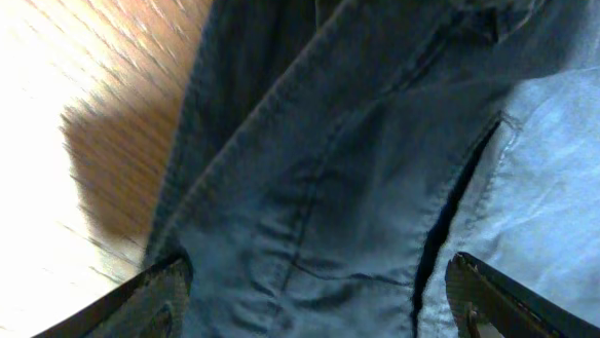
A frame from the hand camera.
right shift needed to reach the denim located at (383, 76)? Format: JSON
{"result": true}
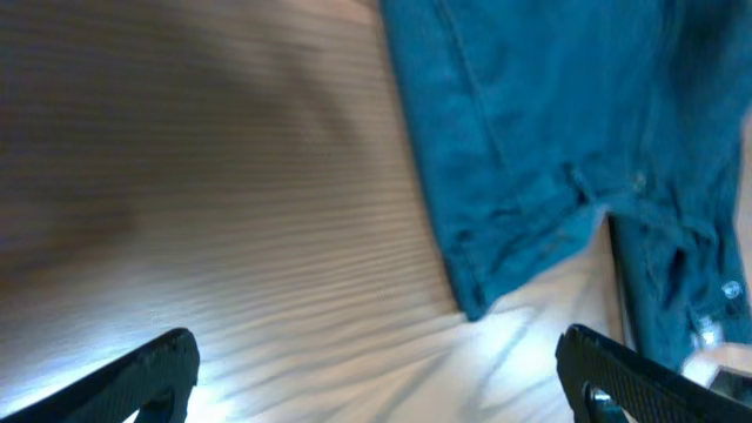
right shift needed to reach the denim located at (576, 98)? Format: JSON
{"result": true}
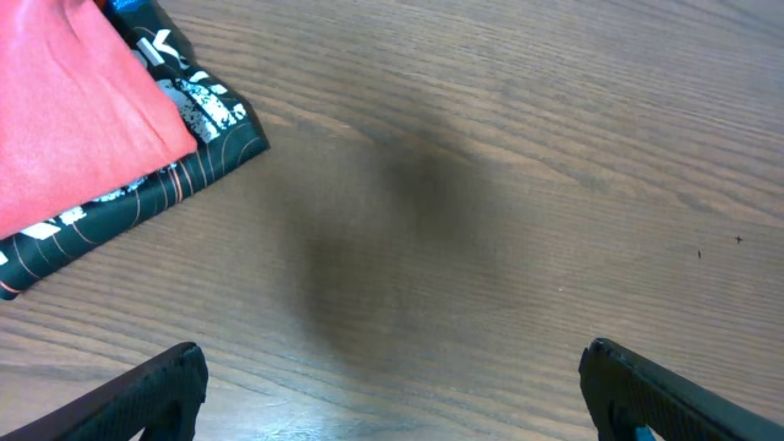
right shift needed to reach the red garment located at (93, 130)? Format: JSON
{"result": false}
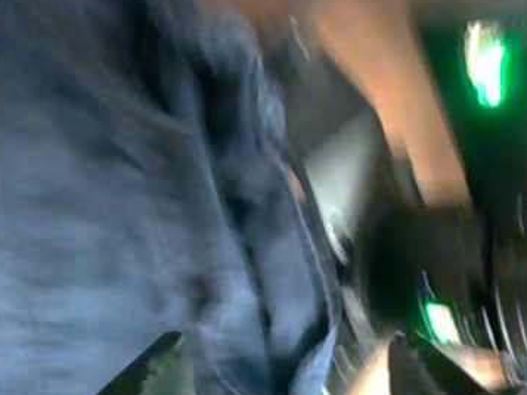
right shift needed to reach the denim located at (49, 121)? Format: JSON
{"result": false}
